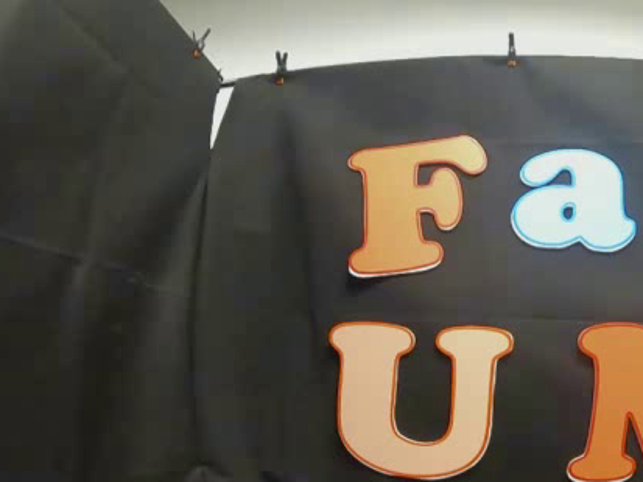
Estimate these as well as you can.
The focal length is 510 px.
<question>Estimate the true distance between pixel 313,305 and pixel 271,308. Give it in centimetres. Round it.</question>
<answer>I'd say 9cm.</answer>
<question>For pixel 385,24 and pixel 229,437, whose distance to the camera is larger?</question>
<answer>I'd go with pixel 385,24.</answer>
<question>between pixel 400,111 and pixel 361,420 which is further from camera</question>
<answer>Pixel 400,111 is the more distant one.</answer>
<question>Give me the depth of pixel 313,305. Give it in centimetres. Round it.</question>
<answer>93cm from the camera.</answer>
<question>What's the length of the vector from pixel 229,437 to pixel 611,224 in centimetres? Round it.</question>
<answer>Roughly 83cm.</answer>
